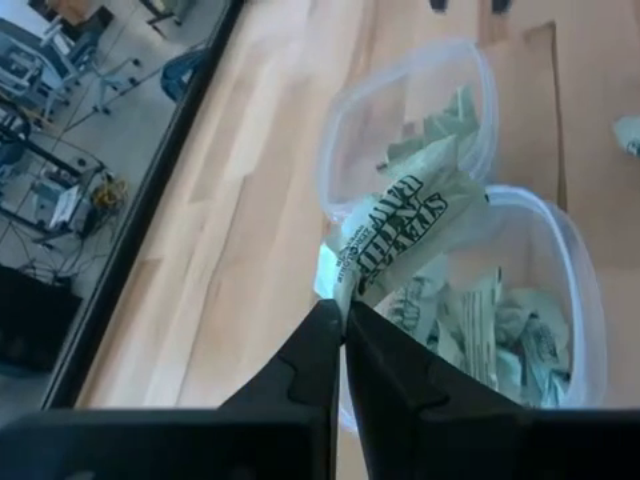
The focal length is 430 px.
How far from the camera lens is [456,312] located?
0.163 meters

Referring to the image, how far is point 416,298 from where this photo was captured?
164 millimetres

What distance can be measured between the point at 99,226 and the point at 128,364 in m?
2.928

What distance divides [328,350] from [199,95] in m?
0.474

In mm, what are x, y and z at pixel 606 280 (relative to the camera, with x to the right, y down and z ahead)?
(108, 15, 167)

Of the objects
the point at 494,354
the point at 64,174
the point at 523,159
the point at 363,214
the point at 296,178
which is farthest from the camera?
the point at 64,174

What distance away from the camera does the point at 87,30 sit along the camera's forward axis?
12.222ft

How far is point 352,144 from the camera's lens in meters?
0.293

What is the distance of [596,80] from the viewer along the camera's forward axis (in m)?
0.210

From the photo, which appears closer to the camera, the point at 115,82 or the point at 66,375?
the point at 66,375

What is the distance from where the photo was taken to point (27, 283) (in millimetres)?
2224

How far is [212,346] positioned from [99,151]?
3.806 m

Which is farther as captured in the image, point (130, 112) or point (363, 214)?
point (130, 112)

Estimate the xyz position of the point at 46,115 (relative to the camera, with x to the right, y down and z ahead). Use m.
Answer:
(-2.294, -1.045, 3.503)

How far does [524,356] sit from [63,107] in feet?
14.155

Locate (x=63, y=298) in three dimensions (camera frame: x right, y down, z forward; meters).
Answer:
(-1.445, 0.326, 2.356)

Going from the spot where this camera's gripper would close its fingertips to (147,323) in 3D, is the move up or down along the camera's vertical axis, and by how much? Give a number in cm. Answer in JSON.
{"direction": "down", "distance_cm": 4.7}

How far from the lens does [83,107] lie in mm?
3712

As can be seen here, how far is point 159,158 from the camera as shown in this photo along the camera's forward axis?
448 millimetres

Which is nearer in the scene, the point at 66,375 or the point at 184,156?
the point at 66,375

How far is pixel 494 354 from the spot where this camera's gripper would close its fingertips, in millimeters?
68

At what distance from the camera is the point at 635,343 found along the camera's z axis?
5.98 inches

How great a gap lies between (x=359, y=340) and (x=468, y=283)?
0.125 meters

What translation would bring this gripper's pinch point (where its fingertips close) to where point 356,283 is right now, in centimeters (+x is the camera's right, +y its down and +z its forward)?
(0.4, -0.9, 0.3)

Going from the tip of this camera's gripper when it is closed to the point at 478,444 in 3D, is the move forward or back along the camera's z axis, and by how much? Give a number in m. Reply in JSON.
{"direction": "back", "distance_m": 0.068}

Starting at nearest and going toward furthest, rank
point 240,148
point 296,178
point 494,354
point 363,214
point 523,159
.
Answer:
point 363,214, point 494,354, point 523,159, point 296,178, point 240,148
